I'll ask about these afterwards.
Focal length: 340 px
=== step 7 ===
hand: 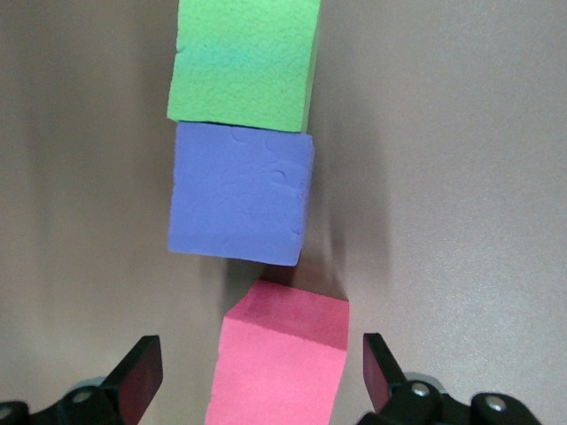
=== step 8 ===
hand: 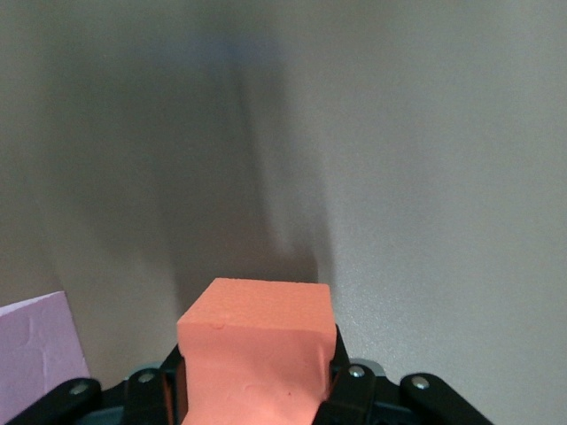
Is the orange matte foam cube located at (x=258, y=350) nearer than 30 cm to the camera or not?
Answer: Yes
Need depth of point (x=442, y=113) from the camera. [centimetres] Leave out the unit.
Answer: 19.4
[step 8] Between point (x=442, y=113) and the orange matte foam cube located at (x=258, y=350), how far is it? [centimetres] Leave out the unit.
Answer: 16.2
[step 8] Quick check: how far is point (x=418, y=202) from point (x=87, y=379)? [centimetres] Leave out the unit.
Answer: 17.4
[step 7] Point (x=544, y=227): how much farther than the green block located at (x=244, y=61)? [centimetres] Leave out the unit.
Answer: 3.3
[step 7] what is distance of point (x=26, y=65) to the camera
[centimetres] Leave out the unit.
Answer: 25.1
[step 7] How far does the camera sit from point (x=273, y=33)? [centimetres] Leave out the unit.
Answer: 14.2
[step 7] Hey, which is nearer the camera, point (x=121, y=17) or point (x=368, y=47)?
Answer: point (x=368, y=47)
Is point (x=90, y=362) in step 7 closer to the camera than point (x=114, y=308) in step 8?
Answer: No
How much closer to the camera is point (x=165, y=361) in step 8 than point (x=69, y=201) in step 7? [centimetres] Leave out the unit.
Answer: 12.6
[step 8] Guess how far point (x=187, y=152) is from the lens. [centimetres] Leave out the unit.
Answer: 19.3
